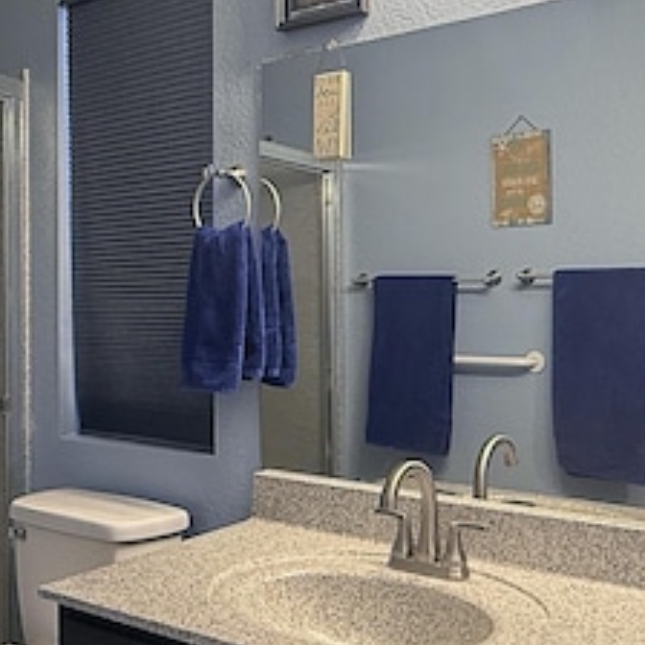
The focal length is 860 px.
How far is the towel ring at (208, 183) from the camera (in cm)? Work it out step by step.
Endpoints: (204, 166), (204, 226)
Physical size ≈ 13.8 cm
Apparent size = 226 - 166 = 60 px
Depth = focal length * physical size / apparent size = 860 * 13.8 / 60 = 197.8 cm
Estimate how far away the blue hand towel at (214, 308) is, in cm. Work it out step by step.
Endpoints: (221, 226), (209, 393)
Physical size ≈ 36.0 cm
Apparent size = sqrt((221 - 209)^2 + (393 - 226)^2) = 167 px
Depth = focal length * physical size / apparent size = 860 * 36.0 / 167 = 185.4 cm
